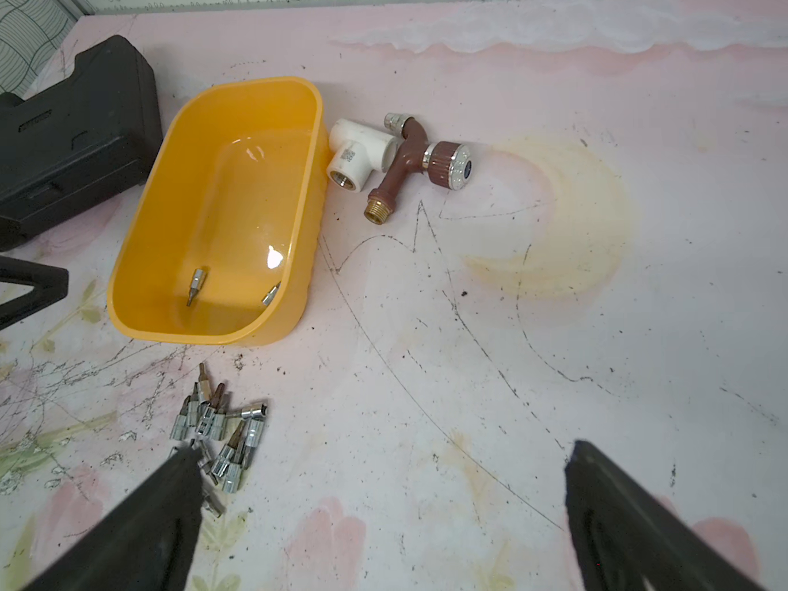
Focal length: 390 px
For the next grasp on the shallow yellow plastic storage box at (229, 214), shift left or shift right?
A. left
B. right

A

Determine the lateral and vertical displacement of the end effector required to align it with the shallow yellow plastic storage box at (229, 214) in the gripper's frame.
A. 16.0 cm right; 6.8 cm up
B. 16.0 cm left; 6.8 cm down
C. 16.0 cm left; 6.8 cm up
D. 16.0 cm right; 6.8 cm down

B

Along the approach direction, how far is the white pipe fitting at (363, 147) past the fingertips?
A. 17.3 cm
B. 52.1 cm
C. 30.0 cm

C

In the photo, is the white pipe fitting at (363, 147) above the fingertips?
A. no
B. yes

B

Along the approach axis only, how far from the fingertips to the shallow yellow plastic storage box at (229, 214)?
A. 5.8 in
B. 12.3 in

B

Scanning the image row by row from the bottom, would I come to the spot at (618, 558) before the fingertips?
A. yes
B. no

A

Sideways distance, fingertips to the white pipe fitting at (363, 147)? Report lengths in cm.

1.8 cm left.

